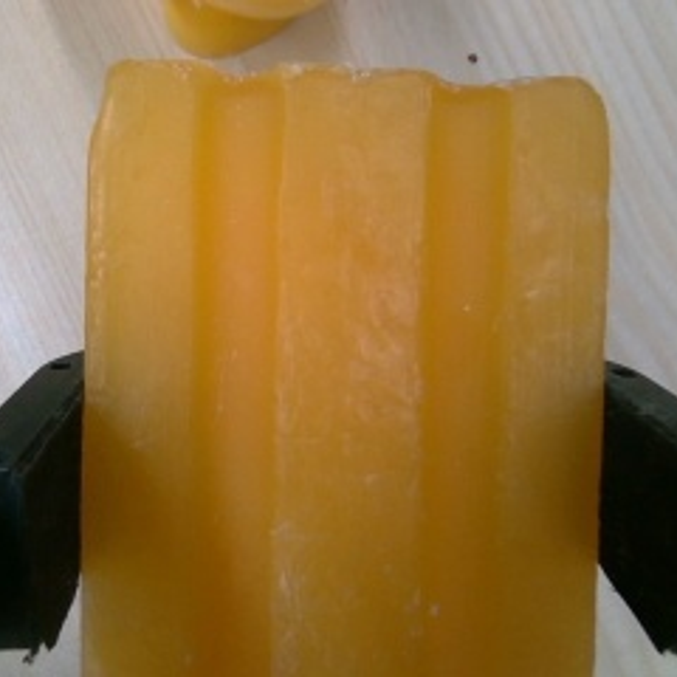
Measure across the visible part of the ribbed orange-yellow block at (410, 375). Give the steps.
True span ≈ 6.6 cm
Edge pixels: (88, 368), (598, 380)
Apparent span = √((598 − 88)² + (380 − 368)²) = 510 px
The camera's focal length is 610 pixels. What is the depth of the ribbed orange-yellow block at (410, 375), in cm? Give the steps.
Depth = focal length × true span / apparent span = 610 × 6.6 / 510 = 7.9 cm
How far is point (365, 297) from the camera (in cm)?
7.6
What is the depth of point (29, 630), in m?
0.069
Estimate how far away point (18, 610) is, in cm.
6.8
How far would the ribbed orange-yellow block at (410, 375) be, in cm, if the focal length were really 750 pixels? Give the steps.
Depth = focal length × true span / apparent span = 750 × 6.6 / 510 = 9.7 cm
